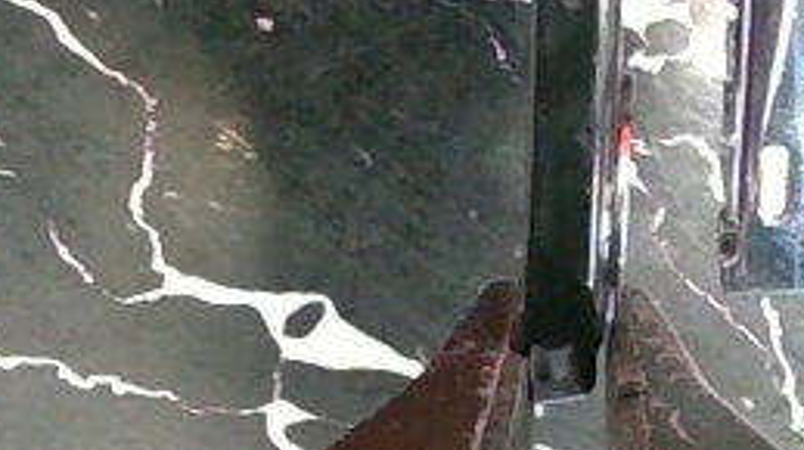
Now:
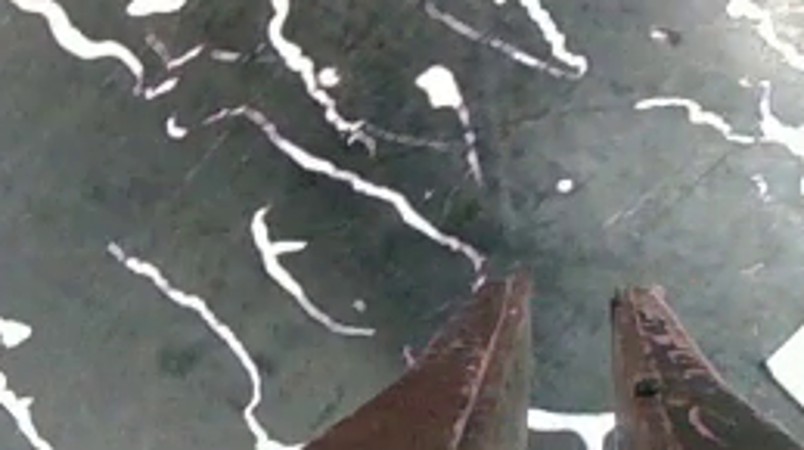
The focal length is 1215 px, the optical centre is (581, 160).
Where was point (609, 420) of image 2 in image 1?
[295, 299]
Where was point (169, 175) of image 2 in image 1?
out of view
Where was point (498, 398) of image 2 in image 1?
on the gripper
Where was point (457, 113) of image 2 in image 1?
out of view
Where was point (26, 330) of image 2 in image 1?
out of view
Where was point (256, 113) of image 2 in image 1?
out of view
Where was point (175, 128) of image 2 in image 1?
out of view
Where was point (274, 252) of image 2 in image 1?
out of view
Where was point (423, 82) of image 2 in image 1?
out of view
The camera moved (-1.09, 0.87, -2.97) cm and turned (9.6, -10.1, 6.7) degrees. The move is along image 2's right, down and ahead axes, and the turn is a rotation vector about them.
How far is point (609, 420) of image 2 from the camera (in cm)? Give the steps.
Same point in image 1: (295, 299)
Lens distortion: small
Without the rotation = (295, 299) rotated by (-9.6, 10.1, -6.7) degrees = (538, 526)
Shift in y = 526 - 420 = 106 px
Pixels from centre = 526 - 160 = 366 px
Depth = (focal length × move down - pixels from centre × move ahead) / shift = (1215 × 0.87 - 366 × (-2.97)) / 106 = (1057.05 - (-1087.02)) / 106 = 2144.07 / 106 = 20.2 cm
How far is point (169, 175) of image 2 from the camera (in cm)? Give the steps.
Same point in image 1: out of view, so can't triangulate
Estimated depth ≈ 20.1 cm
